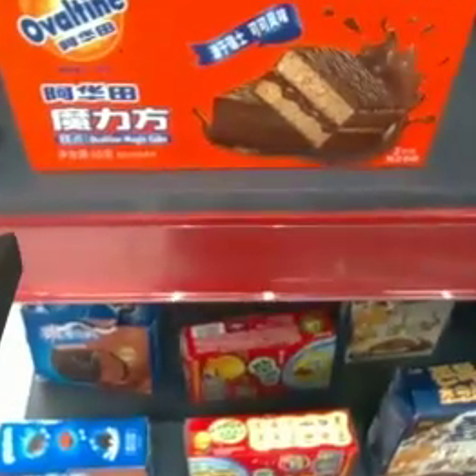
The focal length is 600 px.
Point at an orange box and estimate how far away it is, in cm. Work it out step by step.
Position in the image: (193, 62)
Edge pixels: (0, 65), (458, 65)
Size in the image = 458 - 0 = 458 px
Real size ≈ 17.0 cm
Distance = focal length × real size / size in the image = 600 × 17.0 / 458 = 22.3 cm
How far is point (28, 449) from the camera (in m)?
0.506
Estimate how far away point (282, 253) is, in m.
0.253
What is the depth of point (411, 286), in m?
0.263
